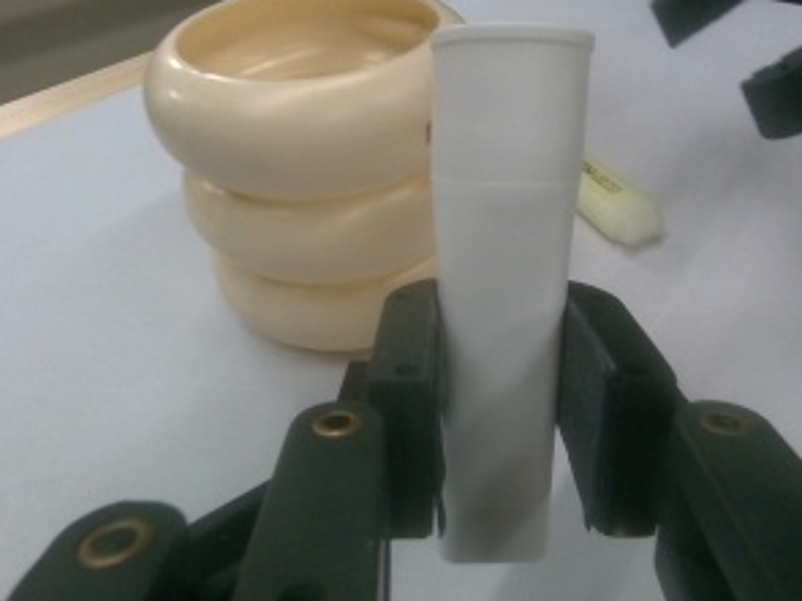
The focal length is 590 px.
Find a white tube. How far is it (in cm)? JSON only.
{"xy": [504, 240], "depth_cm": 8.1}
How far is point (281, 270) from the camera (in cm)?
17.9
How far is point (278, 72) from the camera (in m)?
0.216
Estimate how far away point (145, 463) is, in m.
0.182
